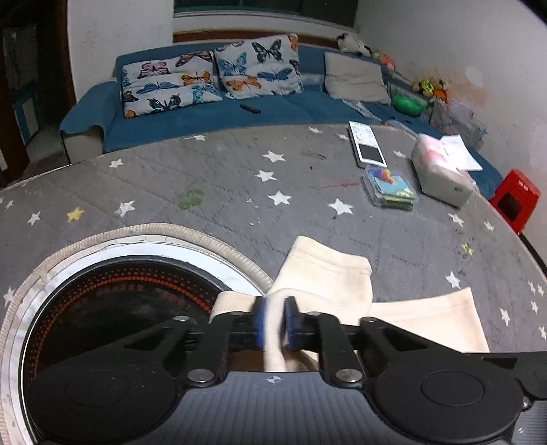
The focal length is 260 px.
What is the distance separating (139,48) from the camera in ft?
3.935

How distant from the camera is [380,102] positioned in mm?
1754

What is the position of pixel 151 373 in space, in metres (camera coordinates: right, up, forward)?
(-0.033, -0.036, 0.055)

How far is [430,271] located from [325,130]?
1.033ft

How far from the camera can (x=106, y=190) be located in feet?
0.885

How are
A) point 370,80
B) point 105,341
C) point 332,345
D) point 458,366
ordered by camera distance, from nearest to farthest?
point 458,366
point 332,345
point 105,341
point 370,80

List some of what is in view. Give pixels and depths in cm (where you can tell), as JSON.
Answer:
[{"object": "round black heater plate", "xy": [113, 301], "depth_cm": 18.3}, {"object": "red stool", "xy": [515, 199]}, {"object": "cream garment", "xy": [328, 274], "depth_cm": 20.9}, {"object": "white remote", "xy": [368, 145], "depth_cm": 38.6}, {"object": "grey star-patterned table cover", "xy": [205, 192], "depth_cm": 28.1}, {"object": "tissue pack", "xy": [441, 171], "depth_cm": 30.1}]

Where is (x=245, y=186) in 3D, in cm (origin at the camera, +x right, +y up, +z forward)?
(-3.4, 6.3, 29.4)

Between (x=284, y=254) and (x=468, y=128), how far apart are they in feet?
6.495

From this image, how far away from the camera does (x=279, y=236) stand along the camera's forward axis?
248 millimetres

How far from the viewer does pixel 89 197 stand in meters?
0.259

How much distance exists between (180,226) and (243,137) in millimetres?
206

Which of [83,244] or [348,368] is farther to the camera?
[83,244]

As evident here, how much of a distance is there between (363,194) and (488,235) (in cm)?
23.1

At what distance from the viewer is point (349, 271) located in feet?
0.691

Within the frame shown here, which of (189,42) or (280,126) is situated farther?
(189,42)

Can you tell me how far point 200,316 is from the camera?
0.618 ft

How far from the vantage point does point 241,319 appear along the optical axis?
10.5 cm
